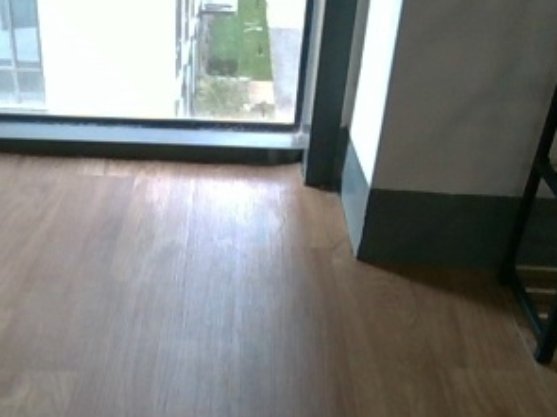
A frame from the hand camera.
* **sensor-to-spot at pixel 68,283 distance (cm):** 101.9
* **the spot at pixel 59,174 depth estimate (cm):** 135.0
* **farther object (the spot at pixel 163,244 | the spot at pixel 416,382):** spot at pixel 163,244
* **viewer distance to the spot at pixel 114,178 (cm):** 134.9
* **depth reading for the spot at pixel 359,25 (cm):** 122.7
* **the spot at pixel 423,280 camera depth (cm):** 110.4
